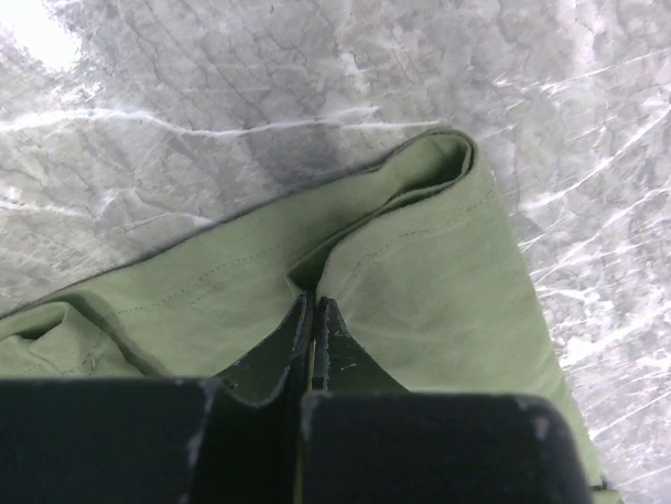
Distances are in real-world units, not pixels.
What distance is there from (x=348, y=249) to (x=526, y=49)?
8.7 cm

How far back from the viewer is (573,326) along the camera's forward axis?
0.743ft

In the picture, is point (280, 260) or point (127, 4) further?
point (280, 260)

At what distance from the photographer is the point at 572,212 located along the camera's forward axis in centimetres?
17.8

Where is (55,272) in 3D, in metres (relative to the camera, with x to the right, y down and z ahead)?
(-0.091, 0.007, 0.139)

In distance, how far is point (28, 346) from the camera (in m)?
0.141

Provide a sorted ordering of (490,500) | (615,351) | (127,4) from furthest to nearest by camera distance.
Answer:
(615,351) > (127,4) > (490,500)

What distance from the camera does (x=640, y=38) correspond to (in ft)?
0.462

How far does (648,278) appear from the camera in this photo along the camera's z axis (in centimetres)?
21.8

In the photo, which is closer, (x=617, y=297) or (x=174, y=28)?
(x=174, y=28)

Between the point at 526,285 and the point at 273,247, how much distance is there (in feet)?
0.384

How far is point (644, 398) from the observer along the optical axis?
0.298 m

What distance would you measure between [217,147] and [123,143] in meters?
0.026

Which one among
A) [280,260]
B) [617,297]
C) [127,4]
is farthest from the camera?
[617,297]

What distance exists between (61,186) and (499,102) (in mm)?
139

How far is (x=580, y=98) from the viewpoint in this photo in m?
0.148

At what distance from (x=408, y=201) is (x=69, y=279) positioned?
11.8cm

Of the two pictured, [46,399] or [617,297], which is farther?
[617,297]

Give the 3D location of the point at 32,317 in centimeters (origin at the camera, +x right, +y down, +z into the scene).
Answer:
(-10.0, 2.1, 14.1)

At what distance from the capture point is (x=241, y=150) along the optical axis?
0.131 m

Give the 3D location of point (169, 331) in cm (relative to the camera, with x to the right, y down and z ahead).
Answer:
(-6.3, 3.0, 16.4)

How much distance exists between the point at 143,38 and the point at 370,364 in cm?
9.7

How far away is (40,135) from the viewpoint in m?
0.116
